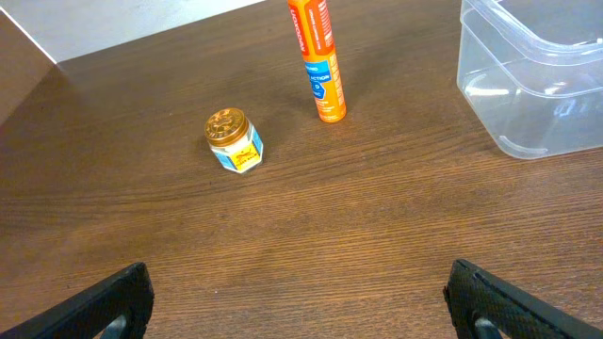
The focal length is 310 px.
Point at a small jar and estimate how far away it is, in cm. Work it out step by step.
Position in the image: (231, 133)
Endpoints: (217, 112), (250, 169)
Size in the image = sqrt((250 - 217)^2 + (169 - 112)^2) = 66 px
True size: about 5.9 cm
Depth = focal length * true size / size in the image = 310 * 5.9 / 66 = 27.7 cm
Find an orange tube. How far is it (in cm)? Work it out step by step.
Position in the image: (315, 37)
Endpoints: (305, 62), (335, 54)
Size in the image = sqrt((335 - 305)^2 + (62 - 54)^2) = 31 px
True size: about 2.6 cm
Depth = focal length * true size / size in the image = 310 * 2.6 / 31 = 26.0 cm
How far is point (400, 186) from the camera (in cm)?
24.2
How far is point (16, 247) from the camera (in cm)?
31.2
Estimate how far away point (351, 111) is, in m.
0.31
